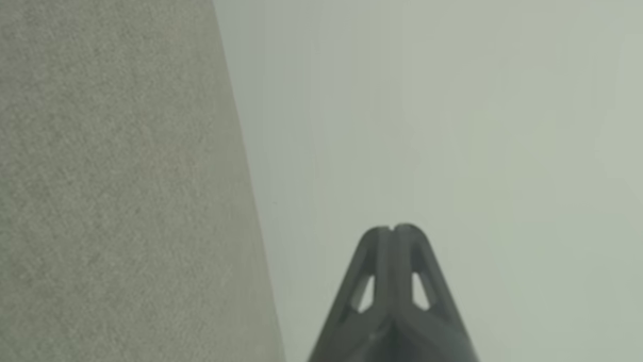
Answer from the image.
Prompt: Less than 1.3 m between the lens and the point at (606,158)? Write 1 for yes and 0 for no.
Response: 1

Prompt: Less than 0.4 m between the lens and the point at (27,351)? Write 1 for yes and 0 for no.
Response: 1

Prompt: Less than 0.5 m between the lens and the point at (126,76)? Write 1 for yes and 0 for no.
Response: 1

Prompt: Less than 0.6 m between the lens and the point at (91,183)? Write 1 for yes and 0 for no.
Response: 1

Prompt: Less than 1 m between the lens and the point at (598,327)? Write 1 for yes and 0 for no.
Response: 1

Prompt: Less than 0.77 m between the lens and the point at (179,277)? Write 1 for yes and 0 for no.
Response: 1

